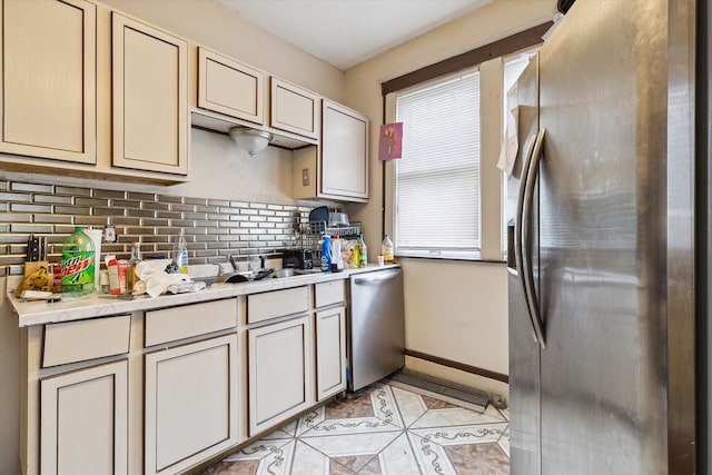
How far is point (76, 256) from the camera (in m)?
1.43
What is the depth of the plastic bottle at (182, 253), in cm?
192.0
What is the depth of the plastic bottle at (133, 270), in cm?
158.1
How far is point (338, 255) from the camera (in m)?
2.33
